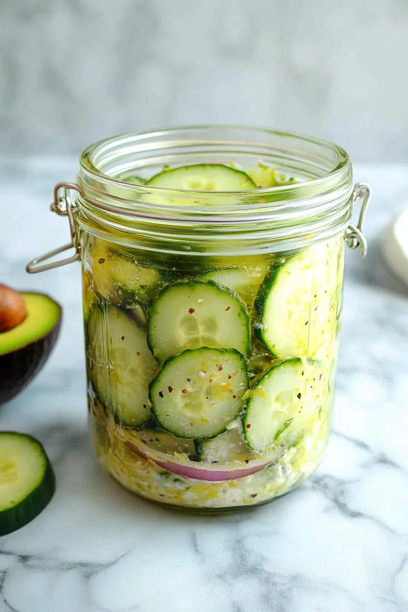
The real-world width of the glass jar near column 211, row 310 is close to 4.7 inches.
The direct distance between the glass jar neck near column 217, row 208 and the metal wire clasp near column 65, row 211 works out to 3.4 inches.
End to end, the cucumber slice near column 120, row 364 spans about 1.9 inches.
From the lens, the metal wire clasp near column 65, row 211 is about 16.9 inches away.
